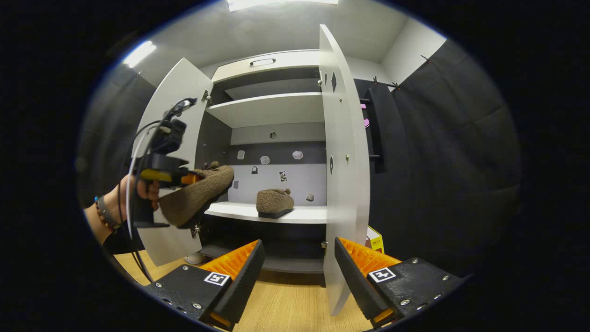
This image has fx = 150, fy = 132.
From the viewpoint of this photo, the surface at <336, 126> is 24.7 cm away.
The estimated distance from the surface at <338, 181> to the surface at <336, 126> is 10.8 cm.
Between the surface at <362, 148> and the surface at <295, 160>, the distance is 58.9 cm.
